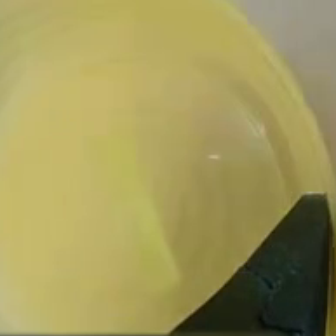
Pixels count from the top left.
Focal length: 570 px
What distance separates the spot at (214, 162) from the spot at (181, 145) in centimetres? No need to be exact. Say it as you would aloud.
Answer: one centimetre
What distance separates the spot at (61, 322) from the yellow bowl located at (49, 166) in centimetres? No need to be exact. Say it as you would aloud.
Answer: four centimetres
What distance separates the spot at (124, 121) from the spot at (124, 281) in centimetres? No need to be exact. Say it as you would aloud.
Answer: four centimetres
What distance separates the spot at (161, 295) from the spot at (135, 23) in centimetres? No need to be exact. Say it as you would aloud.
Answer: seven centimetres
